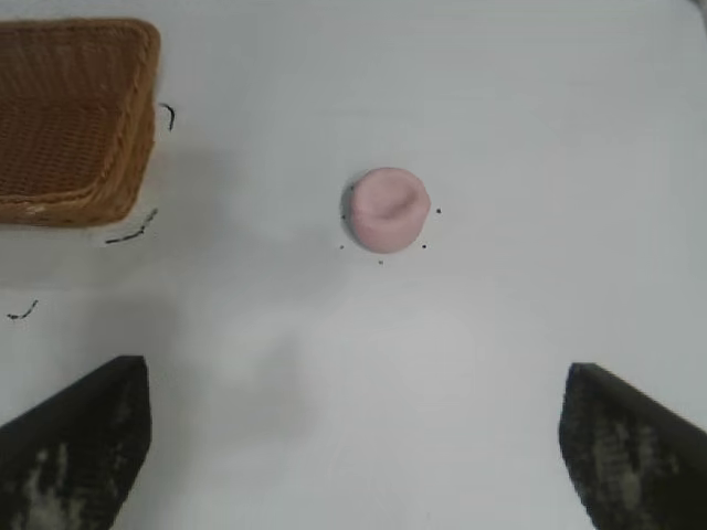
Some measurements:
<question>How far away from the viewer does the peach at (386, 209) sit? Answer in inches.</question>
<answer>16.8</answer>
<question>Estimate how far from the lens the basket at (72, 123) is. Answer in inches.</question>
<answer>20.5</answer>
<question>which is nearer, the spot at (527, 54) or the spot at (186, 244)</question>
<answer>spot at (186, 244)</answer>
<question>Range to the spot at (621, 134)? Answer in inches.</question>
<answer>19.3</answer>
